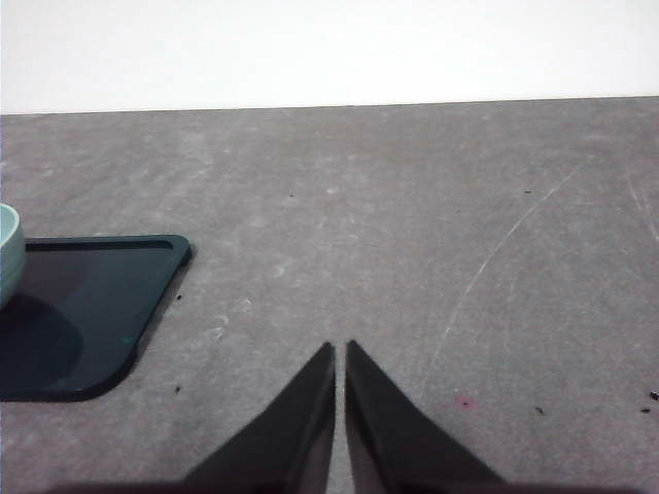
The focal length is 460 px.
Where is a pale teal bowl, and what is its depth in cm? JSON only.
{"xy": [12, 241], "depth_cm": 29.5}
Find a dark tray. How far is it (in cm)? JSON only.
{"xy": [76, 316], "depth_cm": 31.3}
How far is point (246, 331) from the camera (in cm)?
29.8
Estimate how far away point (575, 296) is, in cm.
31.1
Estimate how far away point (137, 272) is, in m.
0.353
